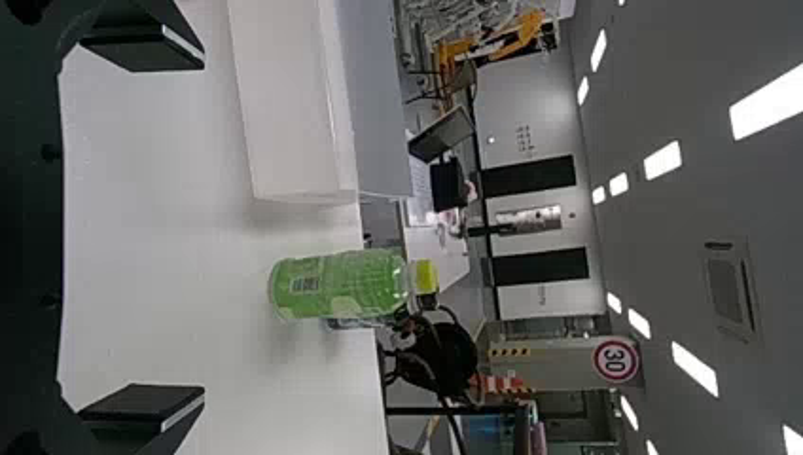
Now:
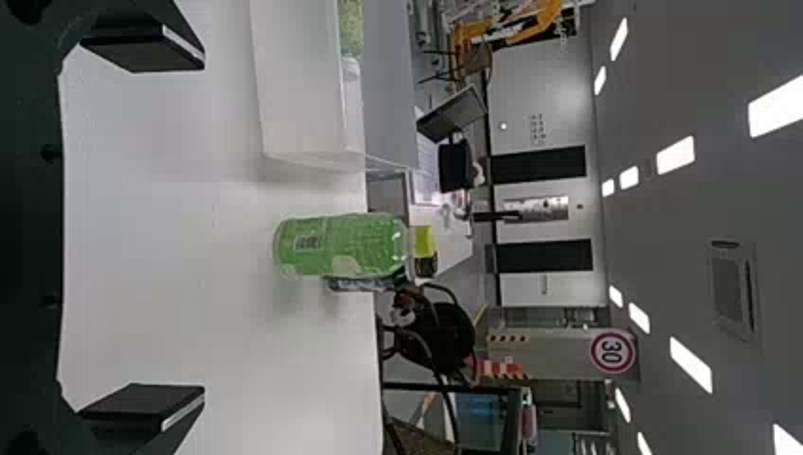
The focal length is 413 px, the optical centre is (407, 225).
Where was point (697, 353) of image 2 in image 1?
[701, 357]
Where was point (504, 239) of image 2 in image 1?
[499, 252]
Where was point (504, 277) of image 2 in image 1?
[502, 290]
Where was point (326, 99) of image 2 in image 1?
[317, 138]
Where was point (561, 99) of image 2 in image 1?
[546, 110]
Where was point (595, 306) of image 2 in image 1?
[594, 314]
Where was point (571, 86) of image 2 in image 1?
[555, 97]
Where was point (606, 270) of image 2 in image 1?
[603, 277]
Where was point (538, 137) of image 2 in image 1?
[526, 149]
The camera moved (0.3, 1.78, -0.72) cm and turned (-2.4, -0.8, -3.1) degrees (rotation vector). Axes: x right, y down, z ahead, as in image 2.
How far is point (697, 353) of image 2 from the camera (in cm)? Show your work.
Match in image 1: (701, 357)
Lens distortion: small
Without the rotation = (701, 357) rotated by (2.4, 0.8, 3.1) degrees = (699, 355)
Parallax in x = 699 - 697 = 2 px, too small to triangulate
Depth: about 413.6 cm
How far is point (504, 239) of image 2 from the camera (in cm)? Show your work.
Match in image 1: (499, 252)
Lens distortion: small
Without the rotation = (499, 252) rotated by (2.4, 0.8, 3.1) degrees = (504, 240)
Parallax in y = 240 - 239 = 1 px, too small to triangulate
Depth: about 736.1 cm
